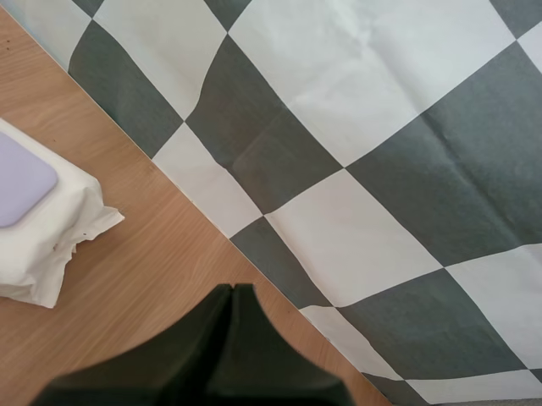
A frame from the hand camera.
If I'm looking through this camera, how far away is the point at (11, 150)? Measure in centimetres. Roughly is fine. I'd estimate 28 cm.
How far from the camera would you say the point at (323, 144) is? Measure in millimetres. Somewhere near 305 mm.
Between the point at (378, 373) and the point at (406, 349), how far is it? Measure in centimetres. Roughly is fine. About 10 cm apart.
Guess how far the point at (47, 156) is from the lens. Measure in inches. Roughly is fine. Depth: 12 in.
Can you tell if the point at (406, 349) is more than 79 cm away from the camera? nope
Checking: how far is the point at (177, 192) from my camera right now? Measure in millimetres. 466 mm, roughly.
